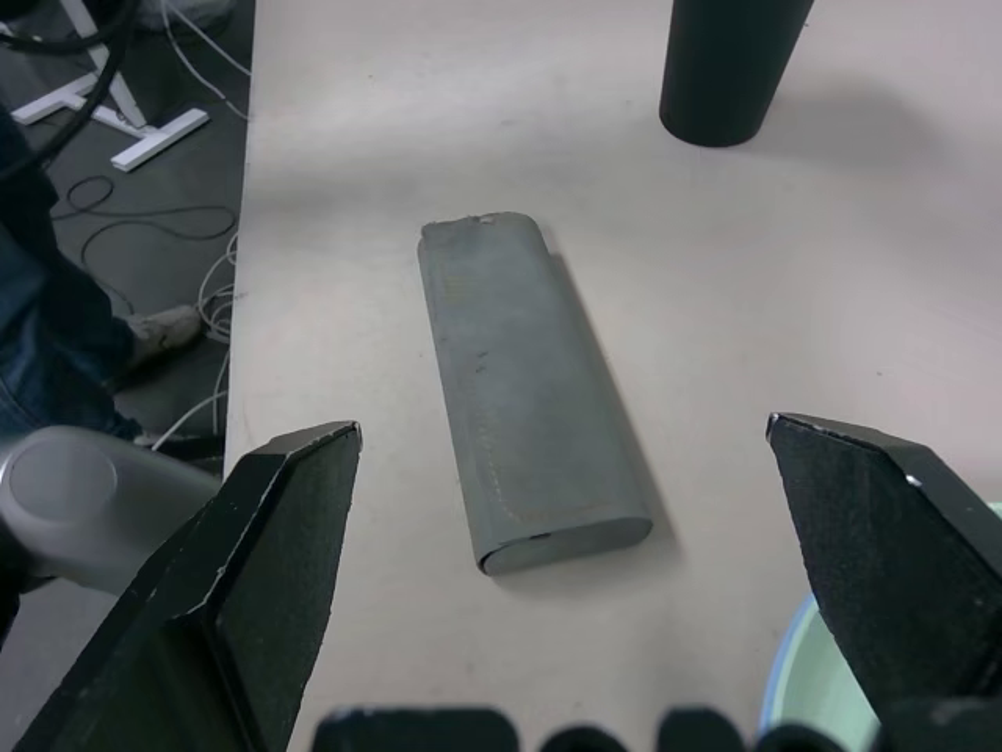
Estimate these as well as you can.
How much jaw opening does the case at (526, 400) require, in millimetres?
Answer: 65
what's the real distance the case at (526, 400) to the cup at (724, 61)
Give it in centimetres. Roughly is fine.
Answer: 21
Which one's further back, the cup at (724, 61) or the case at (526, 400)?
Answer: cup
